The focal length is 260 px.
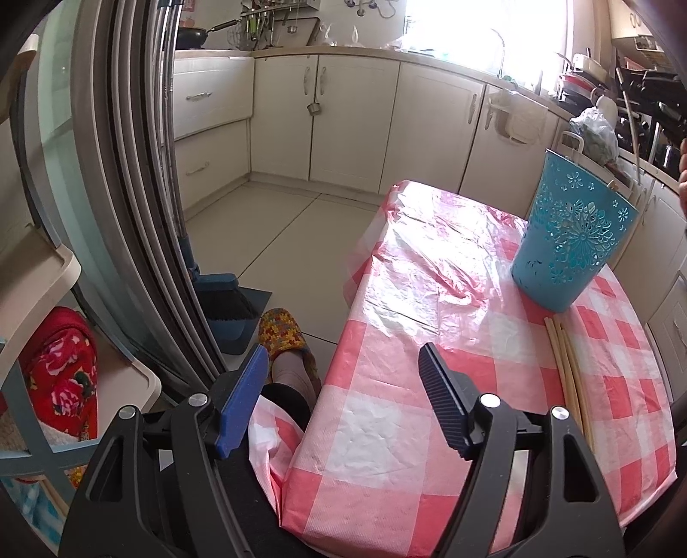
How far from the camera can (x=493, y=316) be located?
0.222 metres

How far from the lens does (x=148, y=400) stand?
19.9cm

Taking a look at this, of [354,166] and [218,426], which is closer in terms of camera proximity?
[218,426]

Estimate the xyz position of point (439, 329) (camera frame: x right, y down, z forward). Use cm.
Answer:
(7.9, 4.1, 20.3)

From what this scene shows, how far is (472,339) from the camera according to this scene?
199mm

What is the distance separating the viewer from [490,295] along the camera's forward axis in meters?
0.245

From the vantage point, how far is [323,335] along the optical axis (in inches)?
28.45

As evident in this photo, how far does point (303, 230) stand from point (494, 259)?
88.4 cm

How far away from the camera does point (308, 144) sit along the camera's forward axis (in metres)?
1.188

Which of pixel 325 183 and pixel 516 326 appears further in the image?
pixel 325 183

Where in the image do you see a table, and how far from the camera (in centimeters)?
[386,386], 15.9 centimeters

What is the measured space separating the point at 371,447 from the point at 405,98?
1.200 meters

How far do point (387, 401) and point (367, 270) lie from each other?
0.421 feet

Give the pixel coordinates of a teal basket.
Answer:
(571, 241)

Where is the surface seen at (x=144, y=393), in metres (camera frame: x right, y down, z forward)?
(-0.209, 0.122, 0.202)

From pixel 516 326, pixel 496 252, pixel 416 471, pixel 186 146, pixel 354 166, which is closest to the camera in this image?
pixel 416 471

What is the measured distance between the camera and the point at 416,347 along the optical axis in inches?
7.36

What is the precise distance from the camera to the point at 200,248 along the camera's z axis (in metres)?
0.940

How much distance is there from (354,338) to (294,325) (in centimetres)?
47.0
